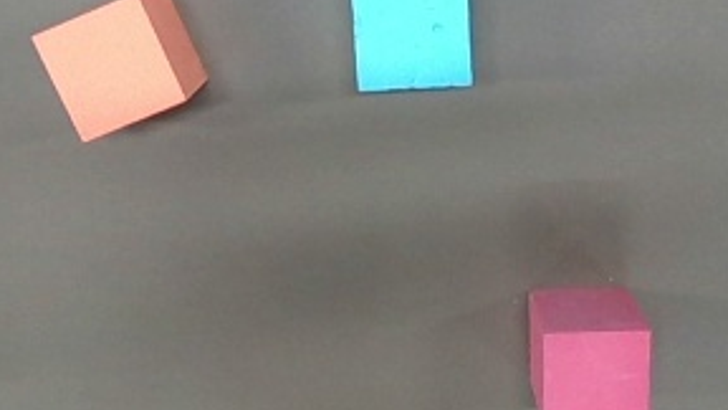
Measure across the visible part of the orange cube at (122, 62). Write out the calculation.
Actual span ≈ 5.9 cm
Endpoints: (98, 7), (145, 116)
Span in pixels = √((145 - 98)² + (116 - 7)²) = 119 px
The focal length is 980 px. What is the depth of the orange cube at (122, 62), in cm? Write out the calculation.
Depth = focal length · actual span / span in pixels = 980 · 5.9 / 119 = 48.6 cm
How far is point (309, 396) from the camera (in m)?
0.605
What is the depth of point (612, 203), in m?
0.574
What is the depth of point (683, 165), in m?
0.568
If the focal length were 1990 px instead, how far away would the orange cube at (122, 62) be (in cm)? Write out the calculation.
Depth = focal length · actual span / span in pixels = 1990 · 5.9 / 119 = 98.7 cm
